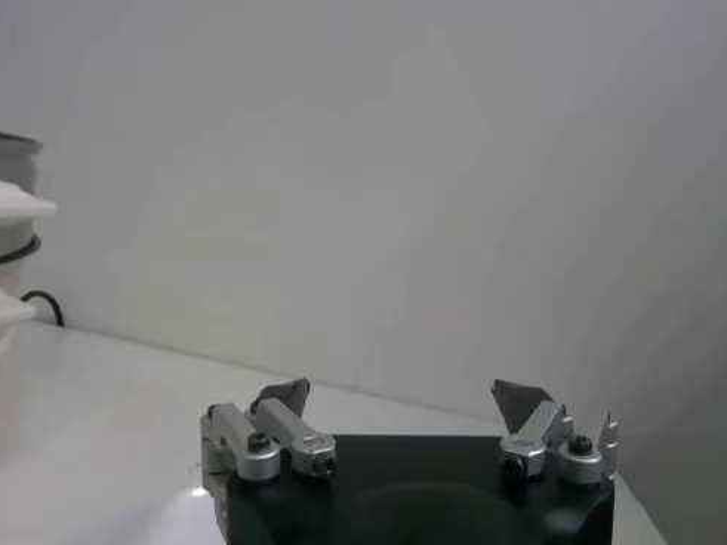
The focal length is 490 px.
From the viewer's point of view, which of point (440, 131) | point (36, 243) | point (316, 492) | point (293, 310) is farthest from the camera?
point (293, 310)

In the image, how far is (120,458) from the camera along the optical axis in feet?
1.242

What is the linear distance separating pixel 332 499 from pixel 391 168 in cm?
41.8

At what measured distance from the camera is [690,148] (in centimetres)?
46.7

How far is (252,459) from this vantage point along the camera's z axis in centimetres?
14.2

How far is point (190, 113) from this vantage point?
54.5 centimetres

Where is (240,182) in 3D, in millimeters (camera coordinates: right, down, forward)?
(-136, -99, 544)

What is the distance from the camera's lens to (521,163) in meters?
0.491

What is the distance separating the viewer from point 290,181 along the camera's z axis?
1.751 feet

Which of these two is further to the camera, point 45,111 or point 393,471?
point 45,111

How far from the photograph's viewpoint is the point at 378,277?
0.531 m

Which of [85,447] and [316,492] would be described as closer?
[316,492]

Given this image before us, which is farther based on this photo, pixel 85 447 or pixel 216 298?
pixel 216 298

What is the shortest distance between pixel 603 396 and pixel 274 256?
39.3 centimetres

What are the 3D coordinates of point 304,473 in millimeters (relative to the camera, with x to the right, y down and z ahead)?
(-18, 60, 145)

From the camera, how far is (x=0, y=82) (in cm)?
57.3

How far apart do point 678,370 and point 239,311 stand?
19.22 inches

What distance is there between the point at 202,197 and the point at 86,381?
0.222 metres

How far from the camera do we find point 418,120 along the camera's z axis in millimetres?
500

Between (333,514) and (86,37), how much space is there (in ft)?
2.021

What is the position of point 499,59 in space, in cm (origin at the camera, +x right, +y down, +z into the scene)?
(13.6, -21.2, 47.9)

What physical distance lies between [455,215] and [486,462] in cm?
37.9

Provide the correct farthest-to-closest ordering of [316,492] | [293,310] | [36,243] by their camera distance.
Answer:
[293,310], [36,243], [316,492]
